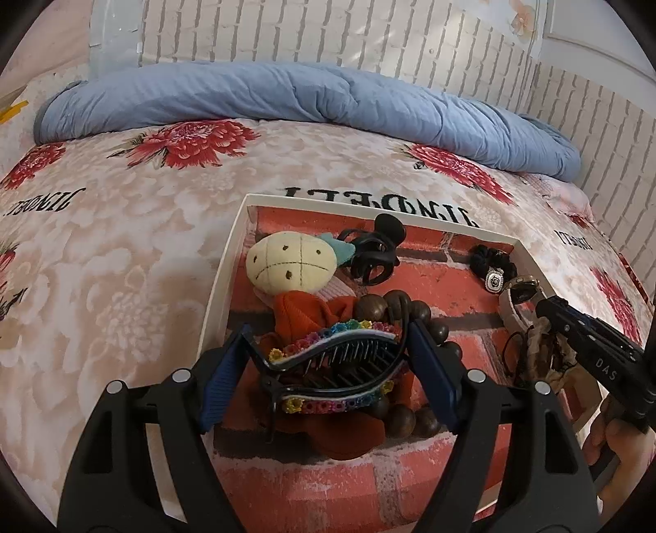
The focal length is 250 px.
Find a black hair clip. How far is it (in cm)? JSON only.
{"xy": [374, 247], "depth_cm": 18.5}
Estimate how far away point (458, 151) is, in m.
0.598
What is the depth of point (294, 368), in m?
0.098
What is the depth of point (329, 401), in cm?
9.3
